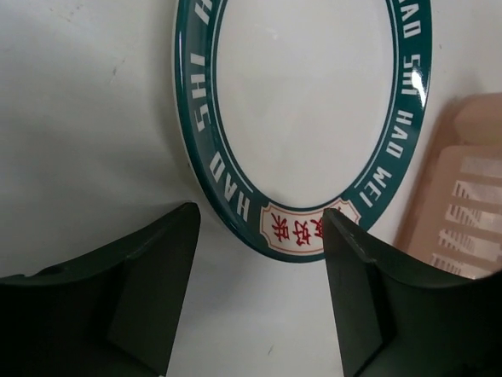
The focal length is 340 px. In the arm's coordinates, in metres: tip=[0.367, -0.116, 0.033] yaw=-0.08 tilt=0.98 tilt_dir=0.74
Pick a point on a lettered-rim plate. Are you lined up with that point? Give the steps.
Lettered-rim plate: pixel (283, 232)
Where the gripper would land if lowered straight down: (251, 210)
Error right in the image ≈ 0.023 m
Error up in the image ≈ -0.018 m
Image right, in the arm's axes = (cos(yaw), sin(yaw)) = (cos(-0.08), sin(-0.08)) = (0.997, -0.080)
Image up, in the arm's axes = (-sin(yaw), cos(yaw)) = (0.080, 0.997)
Move = error right × image right + error up × image up = 0.023 × (0.997, -0.080) + (-0.018) × (0.080, 0.997) = (0.021, -0.020) m
Target = tip + move = (0.367, -0.116) + (0.021, -0.020) = (0.388, -0.136) m
Distance to move = √(0.021² + (-0.020)²) = 0.029 m
Lined up (within 0.02 m)? 0.029 ≥ 0.02, so no
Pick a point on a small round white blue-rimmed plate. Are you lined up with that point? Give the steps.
Small round white blue-rimmed plate: pixel (302, 63)
Where the gripper would land if lowered straight down: (251, 210)
Error right in the image ≈ 0.049 m
Error up in the image ≈ 0.067 m
Image right, in the arm's axes = (cos(yaw), sin(yaw)) = (cos(-0.08), sin(-0.08)) = (0.997, -0.080)
Image up, in the arm's axes = (-sin(yaw), cos(yaw)) = (0.080, 0.997)
Move = error right × image right + error up × image up = 0.049 × (0.997, -0.080) + 0.067 × (0.080, 0.997) = (0.054, 0.063) m
Target = tip + move = (0.367, -0.116) + (0.054, 0.063) = (0.421, -0.053) m
Distance to move = √(0.054² + 0.063²) = 0.083 m
Lined up (within 0.02 m)? 0.083 ≥ 0.02, so no
